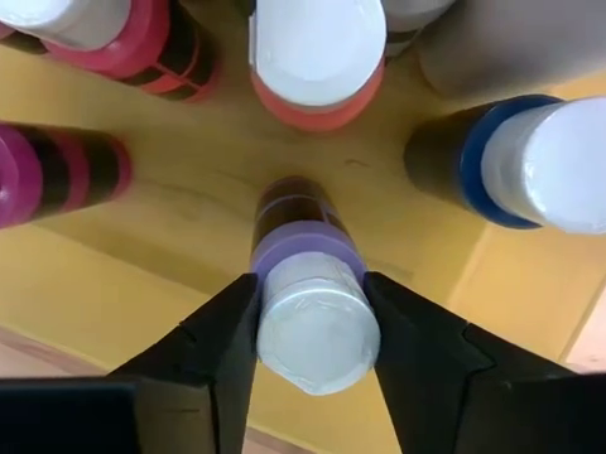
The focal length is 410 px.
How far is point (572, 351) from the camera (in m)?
0.184
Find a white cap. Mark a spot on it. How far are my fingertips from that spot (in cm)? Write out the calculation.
Where the fingertips would meet: at (320, 292), depth: about 10.9 cm
White cap: at (570, 159), depth: about 7.7 cm
Forward = object depth - fingertip depth = 7.7 - 10.9 = -3.2 cm
Right of the fingertips: about 4.4 cm
Down from the fingertips: about -3.0 cm
Straight-line distance = sqrt(forward^2 + right^2 + down^2) = sqrt((-3.2)^2 + 4.4^2 + (-3.0)^2) = 6.2 cm
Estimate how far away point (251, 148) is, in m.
0.183
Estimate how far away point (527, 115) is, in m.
0.087
